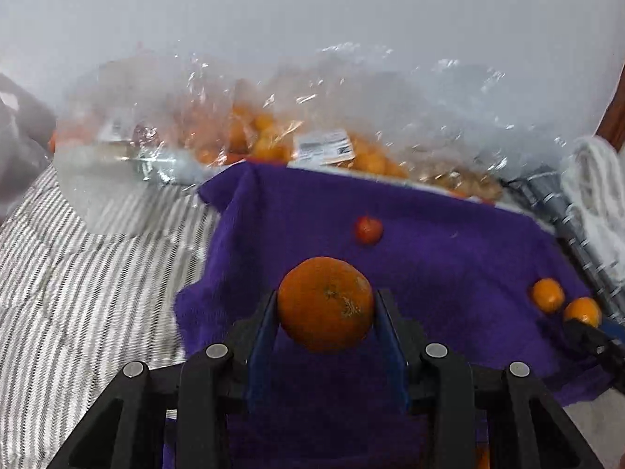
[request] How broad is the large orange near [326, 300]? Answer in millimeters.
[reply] Around 38mm
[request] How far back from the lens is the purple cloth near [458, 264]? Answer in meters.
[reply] Around 0.233m
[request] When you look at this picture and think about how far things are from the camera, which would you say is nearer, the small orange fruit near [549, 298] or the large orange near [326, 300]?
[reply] The large orange
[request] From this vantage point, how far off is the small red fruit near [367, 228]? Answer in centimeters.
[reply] Around 21.8cm
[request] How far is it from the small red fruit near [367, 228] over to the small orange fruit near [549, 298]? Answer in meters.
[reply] Around 0.183m
